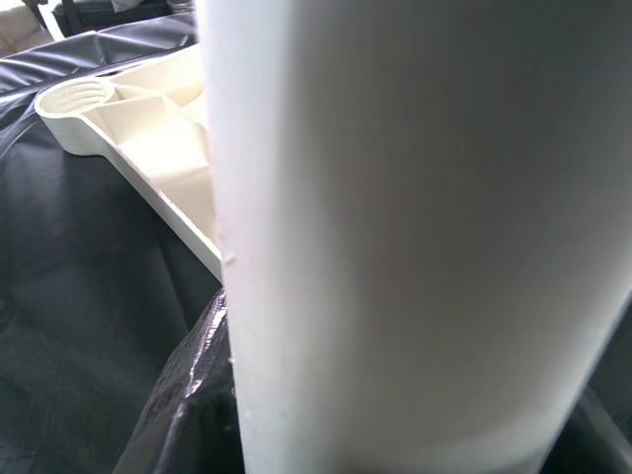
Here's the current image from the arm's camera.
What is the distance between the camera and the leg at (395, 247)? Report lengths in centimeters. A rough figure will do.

5cm

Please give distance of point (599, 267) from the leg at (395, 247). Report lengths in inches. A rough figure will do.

1in

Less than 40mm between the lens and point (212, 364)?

No

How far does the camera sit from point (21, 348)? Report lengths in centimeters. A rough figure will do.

22cm

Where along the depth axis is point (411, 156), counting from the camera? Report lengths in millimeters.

45mm

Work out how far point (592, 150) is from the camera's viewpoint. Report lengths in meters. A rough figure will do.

0.04m

